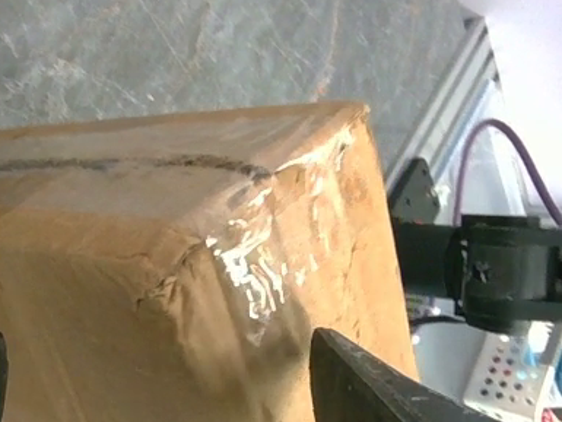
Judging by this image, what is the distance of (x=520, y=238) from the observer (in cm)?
48.1

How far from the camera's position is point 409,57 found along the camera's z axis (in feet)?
2.00

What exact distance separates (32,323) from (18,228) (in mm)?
25

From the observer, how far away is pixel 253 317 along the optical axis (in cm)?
13.1

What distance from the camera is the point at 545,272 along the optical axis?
479mm

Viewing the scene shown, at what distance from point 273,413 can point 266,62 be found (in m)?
0.34

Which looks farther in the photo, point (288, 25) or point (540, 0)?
point (540, 0)

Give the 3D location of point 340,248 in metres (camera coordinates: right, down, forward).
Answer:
(0.014, 0.009, 0.157)

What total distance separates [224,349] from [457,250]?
0.42 metres

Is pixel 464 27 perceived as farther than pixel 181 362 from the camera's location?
Yes

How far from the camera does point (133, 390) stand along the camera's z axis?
0.442ft

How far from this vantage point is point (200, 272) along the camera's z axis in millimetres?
118

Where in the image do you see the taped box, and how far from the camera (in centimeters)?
(148, 262), 11.5 centimeters

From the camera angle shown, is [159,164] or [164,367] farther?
[159,164]

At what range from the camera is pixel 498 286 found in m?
0.49

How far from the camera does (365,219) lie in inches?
6.51

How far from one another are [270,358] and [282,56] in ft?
1.15

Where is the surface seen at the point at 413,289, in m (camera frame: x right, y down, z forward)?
(0.106, 0.066, 0.546)
